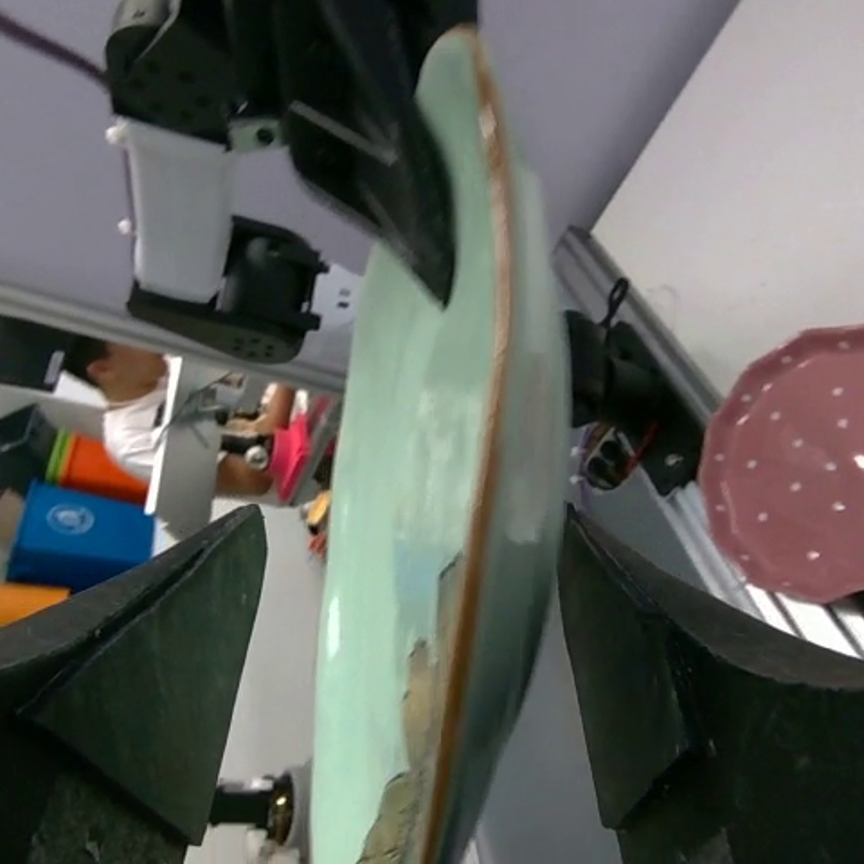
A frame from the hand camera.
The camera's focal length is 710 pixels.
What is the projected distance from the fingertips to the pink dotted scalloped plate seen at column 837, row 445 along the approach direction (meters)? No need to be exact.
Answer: Projected onto the approach axis, the distance from the fingertips to the pink dotted scalloped plate seen at column 837, row 445 comes to 0.23 m.
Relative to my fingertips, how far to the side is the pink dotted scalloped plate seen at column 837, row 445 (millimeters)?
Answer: I need to move sideways to line up with the pink dotted scalloped plate seen at column 837, row 445, and the move is 288 mm right.
